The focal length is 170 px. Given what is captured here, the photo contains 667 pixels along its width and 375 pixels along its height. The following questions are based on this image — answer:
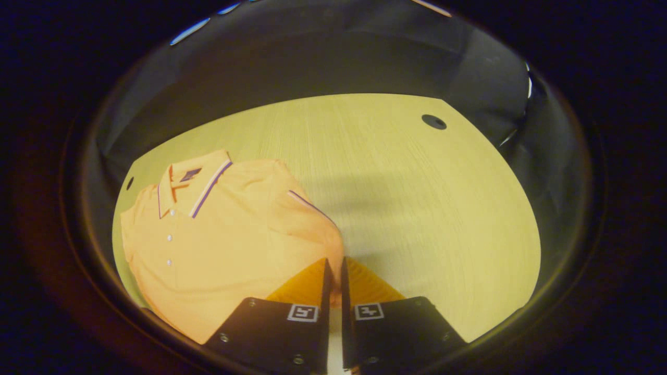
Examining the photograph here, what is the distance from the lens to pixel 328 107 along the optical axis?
307 millimetres

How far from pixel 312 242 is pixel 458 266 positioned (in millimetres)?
157

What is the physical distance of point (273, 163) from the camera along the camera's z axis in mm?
216

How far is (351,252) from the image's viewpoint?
14.3 centimetres

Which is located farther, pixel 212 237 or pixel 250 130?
pixel 250 130

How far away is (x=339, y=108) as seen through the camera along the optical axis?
11.89 inches

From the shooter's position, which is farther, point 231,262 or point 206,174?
point 206,174

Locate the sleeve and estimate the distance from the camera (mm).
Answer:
[305,216], 170 mm

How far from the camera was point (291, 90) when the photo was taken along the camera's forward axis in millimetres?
312

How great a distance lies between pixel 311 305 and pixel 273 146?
0.239 meters

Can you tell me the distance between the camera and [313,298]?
0.080 m

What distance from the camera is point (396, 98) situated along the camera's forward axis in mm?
334

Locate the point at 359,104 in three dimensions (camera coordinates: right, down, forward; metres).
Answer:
(0.054, -0.213, 0.311)

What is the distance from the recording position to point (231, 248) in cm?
15.1

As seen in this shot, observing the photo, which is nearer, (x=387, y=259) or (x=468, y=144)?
(x=387, y=259)

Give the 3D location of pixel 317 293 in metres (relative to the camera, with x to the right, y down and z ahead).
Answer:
(-0.011, 0.073, 0.087)

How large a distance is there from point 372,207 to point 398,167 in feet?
0.250

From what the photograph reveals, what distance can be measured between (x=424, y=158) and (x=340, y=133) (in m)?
0.136

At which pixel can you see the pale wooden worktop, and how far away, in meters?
(396, 172), 0.197 meters

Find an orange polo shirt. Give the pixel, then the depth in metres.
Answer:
[229,245], 0.154 metres
